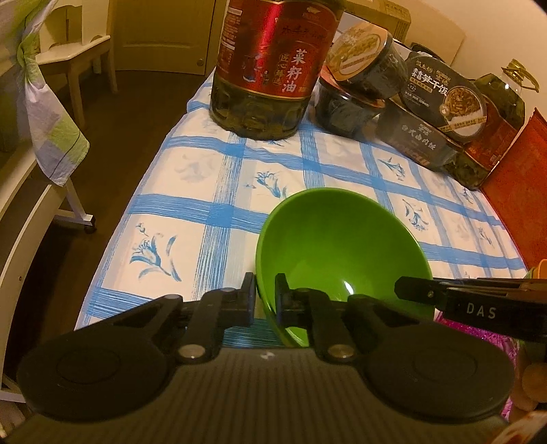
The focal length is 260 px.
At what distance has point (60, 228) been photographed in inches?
26.83

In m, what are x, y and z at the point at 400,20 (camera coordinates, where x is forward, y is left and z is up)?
(0.917, -0.713, 1.046)

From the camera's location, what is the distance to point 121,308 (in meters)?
0.179

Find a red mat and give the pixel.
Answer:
[519,191]

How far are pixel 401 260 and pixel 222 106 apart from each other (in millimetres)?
310

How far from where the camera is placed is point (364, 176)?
369 mm

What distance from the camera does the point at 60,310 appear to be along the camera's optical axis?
0.528 meters

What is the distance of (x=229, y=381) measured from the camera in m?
0.049

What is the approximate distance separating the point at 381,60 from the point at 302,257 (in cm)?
31.3

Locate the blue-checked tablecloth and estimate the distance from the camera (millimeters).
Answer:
(191, 218), 252 millimeters

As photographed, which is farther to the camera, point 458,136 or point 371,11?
point 371,11

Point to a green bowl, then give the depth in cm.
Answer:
(338, 252), 22.2 cm

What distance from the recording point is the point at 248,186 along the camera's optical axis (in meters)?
0.298

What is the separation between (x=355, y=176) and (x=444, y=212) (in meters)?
0.193

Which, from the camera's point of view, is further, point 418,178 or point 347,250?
point 418,178

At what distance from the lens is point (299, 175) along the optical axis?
333mm

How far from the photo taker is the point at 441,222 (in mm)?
351

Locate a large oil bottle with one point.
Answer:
(269, 65)

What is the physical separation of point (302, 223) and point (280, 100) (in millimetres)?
205

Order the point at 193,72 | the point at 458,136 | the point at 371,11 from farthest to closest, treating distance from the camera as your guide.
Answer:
the point at 193,72 > the point at 371,11 > the point at 458,136

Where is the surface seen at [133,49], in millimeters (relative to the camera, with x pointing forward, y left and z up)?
(1329, 934, 1178)
